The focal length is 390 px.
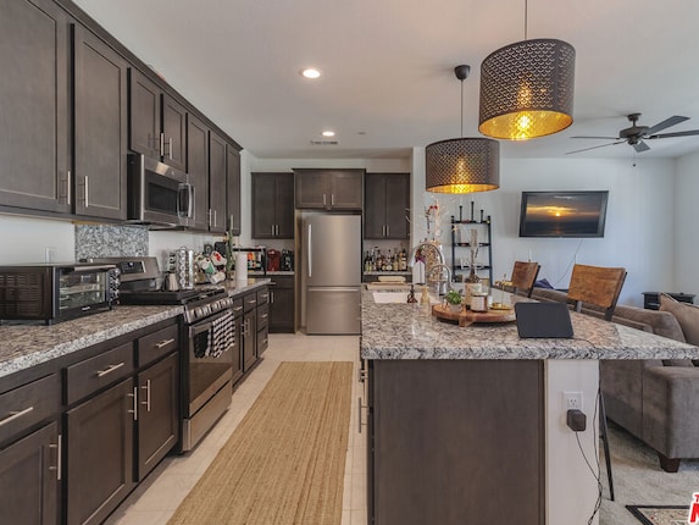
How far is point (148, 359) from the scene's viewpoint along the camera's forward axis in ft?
6.58

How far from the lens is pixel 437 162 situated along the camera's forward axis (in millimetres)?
2517

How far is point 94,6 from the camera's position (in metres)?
2.21

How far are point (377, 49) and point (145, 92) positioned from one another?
164cm

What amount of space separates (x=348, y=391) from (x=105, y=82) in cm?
284

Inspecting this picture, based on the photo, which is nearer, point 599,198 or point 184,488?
point 184,488

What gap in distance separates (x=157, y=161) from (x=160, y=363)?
146 centimetres

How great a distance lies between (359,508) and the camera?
1915 mm

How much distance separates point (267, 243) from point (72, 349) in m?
4.62

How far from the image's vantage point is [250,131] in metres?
4.57

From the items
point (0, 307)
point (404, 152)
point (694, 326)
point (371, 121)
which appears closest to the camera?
point (0, 307)

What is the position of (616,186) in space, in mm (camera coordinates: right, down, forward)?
(4081, -1164, 5806)

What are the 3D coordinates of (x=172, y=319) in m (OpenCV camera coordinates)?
(-1.01, 0.32, 2.26)

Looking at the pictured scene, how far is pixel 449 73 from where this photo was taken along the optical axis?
3010 millimetres

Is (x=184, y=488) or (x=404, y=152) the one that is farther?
(x=404, y=152)

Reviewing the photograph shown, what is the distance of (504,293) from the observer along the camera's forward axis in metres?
2.96

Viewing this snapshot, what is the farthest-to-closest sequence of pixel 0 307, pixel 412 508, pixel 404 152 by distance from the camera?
1. pixel 404 152
2. pixel 0 307
3. pixel 412 508

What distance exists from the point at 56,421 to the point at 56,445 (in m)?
0.08

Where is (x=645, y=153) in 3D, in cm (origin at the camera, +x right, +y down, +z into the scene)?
(425, -156, 543)

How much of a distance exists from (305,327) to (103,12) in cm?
439

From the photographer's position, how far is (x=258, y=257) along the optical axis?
5644 millimetres

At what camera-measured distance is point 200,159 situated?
373cm

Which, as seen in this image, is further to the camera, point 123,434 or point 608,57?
point 608,57
